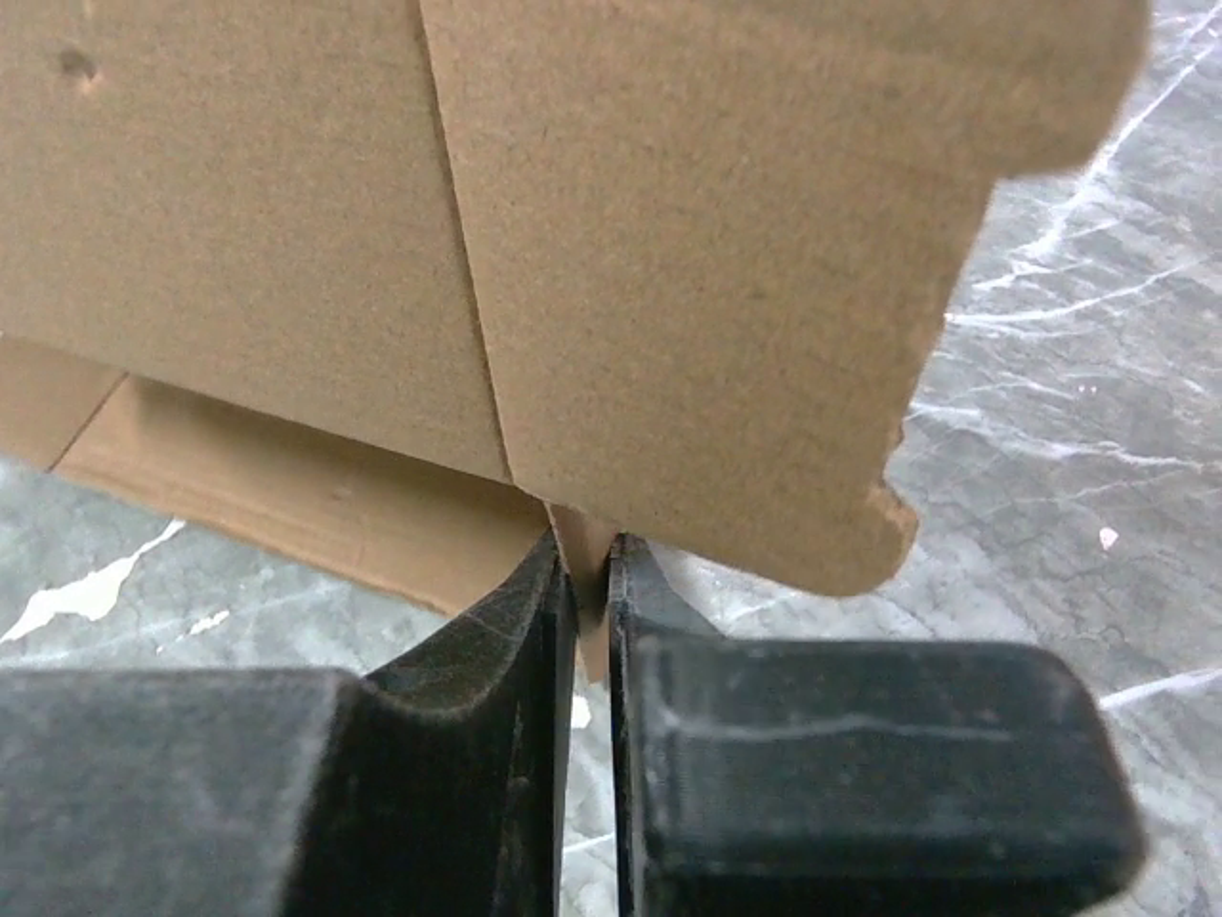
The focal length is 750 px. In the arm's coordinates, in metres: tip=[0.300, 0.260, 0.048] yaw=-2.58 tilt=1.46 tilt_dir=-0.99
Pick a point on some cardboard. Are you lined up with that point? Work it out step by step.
Cardboard: pixel (711, 205)
Spot straight below the gripper: (609, 537)
Offset right in the picture ≈ 0.025 m
Offset up in the picture ≈ -0.011 m (as if seen from straight overhead; perspective puts the point's pixel above the landing spot)
Picture right, in the arm's axes = (cos(yaw), sin(yaw)) = (cos(-2.58), sin(-2.58)) = (-0.846, -0.533)
Picture up, in the arm's axes = (-sin(yaw), cos(yaw)) = (0.533, -0.846)
Move = offset right × picture right + offset up × picture up = 0.025 × (-0.846, -0.533) + (-0.011) × (0.533, -0.846) = (-0.027, -0.004) m
New position = tip + move = (0.300, 0.260) + (-0.027, -0.004) = (0.273, 0.256) m
Length of the move = √((-0.027)² + (-0.004)²) = 0.027 m
Lined up (within 0.02 m)? 0.027 ≥ 0.02, so no
